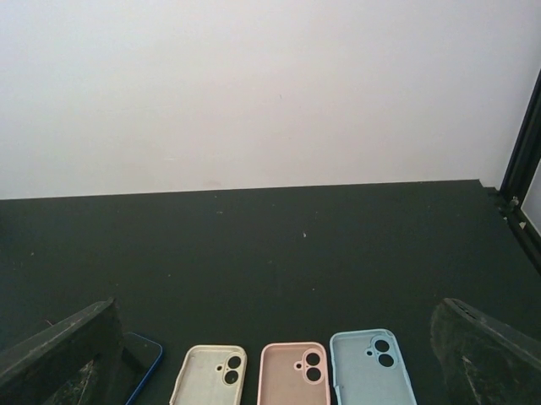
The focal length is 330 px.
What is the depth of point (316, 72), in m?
0.532
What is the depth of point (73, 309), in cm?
49.7
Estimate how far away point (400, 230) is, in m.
0.524
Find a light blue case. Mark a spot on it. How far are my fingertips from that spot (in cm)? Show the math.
Where the fingertips would meet: at (276, 318), depth ≈ 9.6 cm
Light blue case: at (363, 381), depth ≈ 35.1 cm
Forward = object depth - fingertip depth = 35.1 - 9.6 = 25.5 cm
Right of the fingertips ≈ 10.1 cm
Down from the fingertips ≈ 15.8 cm
Straight-line distance = √(forward² + right² + down²) = √(25.5² + 10.1² + 15.8²) = 31.7 cm
